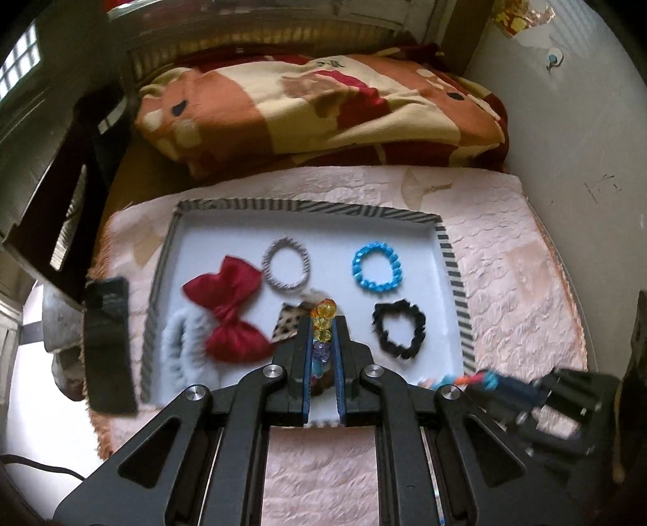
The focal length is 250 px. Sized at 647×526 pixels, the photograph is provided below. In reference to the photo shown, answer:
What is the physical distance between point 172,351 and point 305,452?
15.2 centimetres

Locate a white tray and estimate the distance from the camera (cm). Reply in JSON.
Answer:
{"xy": [404, 239], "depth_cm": 30.3}

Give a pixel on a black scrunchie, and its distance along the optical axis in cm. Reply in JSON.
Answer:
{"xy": [400, 329], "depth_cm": 25.3}

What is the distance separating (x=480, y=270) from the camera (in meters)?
0.306

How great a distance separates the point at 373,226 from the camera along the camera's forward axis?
0.978 feet

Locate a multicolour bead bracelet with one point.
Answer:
(322, 320)

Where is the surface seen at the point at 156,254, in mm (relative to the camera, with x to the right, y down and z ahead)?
(-197, -11, 254)

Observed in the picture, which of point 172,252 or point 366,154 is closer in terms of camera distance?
point 172,252

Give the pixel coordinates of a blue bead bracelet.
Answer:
[377, 270]

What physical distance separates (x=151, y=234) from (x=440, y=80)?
55.7 centimetres

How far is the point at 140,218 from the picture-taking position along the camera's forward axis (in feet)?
0.832

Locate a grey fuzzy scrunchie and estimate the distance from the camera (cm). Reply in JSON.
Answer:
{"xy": [182, 348], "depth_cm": 17.7}

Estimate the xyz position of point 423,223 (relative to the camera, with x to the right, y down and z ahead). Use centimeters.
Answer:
(13.3, -5.3, 30.2)

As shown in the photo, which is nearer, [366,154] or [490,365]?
[490,365]

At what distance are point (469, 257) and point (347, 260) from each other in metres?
0.186

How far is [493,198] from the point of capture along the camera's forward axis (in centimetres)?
37.3

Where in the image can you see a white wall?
[586, 142]

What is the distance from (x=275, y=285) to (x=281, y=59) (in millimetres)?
405

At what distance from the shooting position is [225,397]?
6.6cm

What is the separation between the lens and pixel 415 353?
0.760 feet

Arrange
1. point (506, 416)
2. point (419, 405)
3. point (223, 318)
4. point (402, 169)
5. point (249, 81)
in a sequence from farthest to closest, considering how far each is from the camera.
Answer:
point (402, 169) > point (249, 81) > point (223, 318) > point (506, 416) > point (419, 405)

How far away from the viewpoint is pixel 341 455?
0.188 metres

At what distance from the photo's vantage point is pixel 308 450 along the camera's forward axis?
0.188 m
